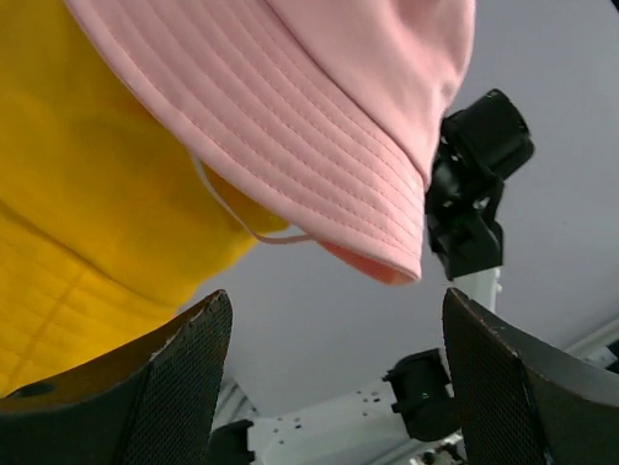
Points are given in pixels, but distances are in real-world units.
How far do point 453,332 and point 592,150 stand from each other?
805mm

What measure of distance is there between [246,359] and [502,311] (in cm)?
48.8

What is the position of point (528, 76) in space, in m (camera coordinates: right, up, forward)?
(0.371, 0.264, 0.792)

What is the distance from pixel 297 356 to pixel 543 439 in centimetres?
86.5

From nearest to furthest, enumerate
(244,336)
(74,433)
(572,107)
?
(74,433)
(572,107)
(244,336)

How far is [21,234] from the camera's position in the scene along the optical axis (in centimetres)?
15.6

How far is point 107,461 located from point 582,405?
6.8cm

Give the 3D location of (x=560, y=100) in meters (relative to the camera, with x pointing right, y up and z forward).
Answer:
(0.425, 0.224, 0.787)

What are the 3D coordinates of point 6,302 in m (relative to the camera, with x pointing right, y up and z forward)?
(-0.092, -0.021, 0.151)

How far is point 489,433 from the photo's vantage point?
0.330 ft

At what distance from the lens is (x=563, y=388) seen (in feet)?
0.235

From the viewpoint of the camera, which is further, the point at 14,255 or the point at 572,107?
the point at 572,107

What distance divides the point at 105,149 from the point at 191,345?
89 mm

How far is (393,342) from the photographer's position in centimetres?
86.8

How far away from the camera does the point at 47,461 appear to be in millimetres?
58

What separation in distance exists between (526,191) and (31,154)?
0.804m

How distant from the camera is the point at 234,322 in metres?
0.925

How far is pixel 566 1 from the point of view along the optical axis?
77.1cm

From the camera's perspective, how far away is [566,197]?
0.800m

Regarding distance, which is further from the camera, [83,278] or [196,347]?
[83,278]

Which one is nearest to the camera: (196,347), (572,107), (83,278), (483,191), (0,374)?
(196,347)

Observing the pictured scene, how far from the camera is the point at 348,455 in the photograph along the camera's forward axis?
880 mm

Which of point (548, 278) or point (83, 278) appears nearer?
point (83, 278)
